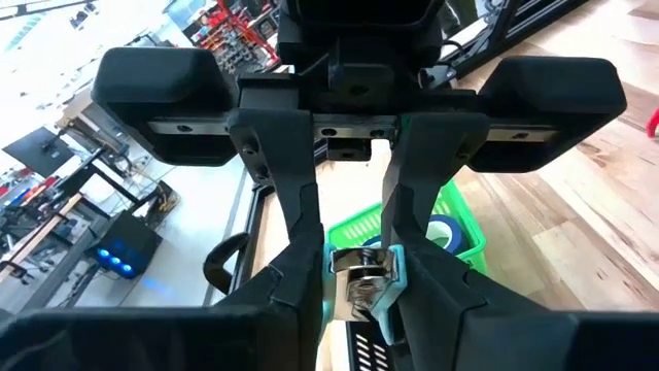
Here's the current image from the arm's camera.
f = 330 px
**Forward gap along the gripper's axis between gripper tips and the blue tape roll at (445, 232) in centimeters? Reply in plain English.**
21.1 centimetres more.

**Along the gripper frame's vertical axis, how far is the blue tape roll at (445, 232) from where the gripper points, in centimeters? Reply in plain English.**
It's 10.4 centimetres down in the gripper's frame.

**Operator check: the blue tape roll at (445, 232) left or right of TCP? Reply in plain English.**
right

